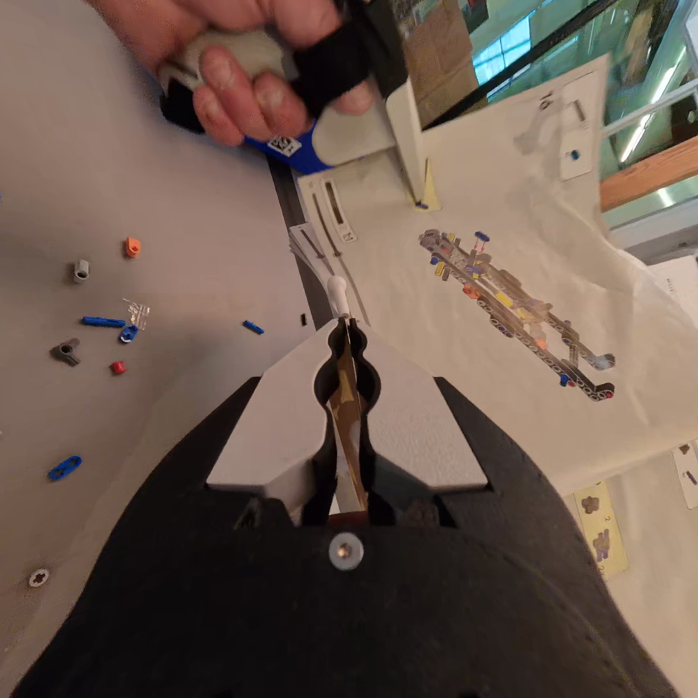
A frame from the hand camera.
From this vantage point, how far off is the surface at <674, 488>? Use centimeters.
18.0cm

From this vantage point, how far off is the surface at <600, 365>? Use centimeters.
15.8cm

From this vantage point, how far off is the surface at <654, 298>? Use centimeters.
17.1cm

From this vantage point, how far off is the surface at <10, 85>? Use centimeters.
21.0cm

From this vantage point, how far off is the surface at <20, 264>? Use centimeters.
19.1cm

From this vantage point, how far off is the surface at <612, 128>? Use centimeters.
282.0cm

